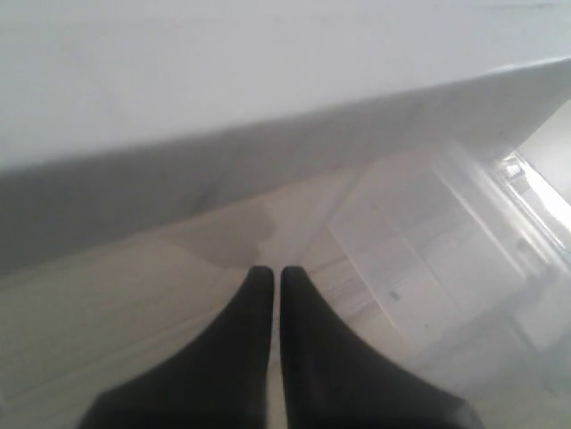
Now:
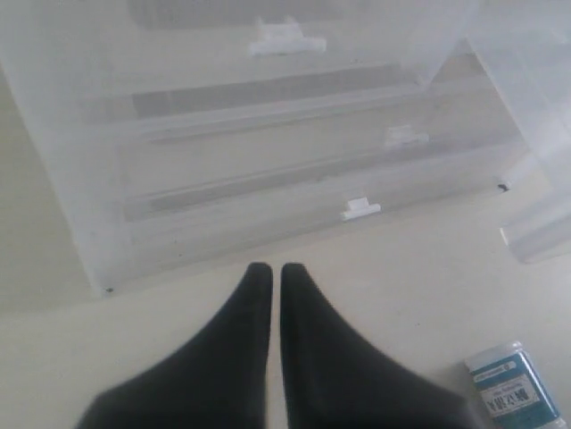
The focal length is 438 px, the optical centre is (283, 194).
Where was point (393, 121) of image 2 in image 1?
hidden
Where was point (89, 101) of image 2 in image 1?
out of view
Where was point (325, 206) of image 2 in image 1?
hidden
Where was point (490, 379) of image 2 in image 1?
out of view
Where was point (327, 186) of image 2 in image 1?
hidden
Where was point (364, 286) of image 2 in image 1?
out of view
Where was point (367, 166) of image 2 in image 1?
hidden
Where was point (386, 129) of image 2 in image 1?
hidden
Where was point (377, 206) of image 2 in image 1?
hidden
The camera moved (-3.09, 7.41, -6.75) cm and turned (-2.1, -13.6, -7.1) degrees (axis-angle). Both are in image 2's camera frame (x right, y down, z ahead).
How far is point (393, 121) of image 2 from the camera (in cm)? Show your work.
Same point in image 1: hidden, so can't triangulate
Depth ≈ 23.3 cm
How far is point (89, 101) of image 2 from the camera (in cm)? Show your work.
Same point in image 1: out of view, so can't triangulate
Depth ≈ 15.2 cm
